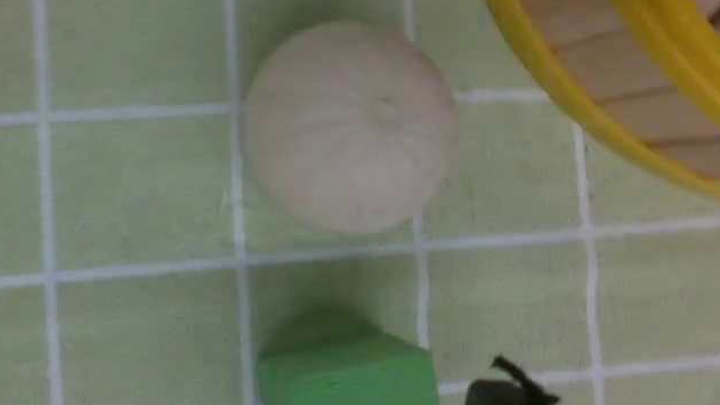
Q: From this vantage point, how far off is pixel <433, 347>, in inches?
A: It's about 11.4in away.
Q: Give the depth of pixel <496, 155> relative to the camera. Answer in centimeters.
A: That's 29.8cm.
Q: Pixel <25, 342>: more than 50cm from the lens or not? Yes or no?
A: no
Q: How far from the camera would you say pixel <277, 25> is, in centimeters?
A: It's about 27.6cm away.
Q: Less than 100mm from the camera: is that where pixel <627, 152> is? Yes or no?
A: no
